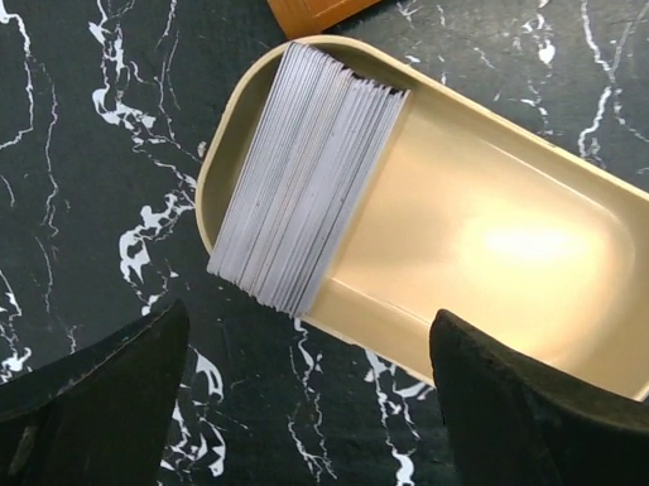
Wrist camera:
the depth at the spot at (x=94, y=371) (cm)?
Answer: 9.0
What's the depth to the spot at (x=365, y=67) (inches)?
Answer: 6.7
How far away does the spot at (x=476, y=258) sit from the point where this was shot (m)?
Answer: 0.222
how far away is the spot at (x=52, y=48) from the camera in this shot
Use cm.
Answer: 22.1
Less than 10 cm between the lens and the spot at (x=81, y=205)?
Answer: No
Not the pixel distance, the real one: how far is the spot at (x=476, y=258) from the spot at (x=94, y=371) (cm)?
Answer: 17.3
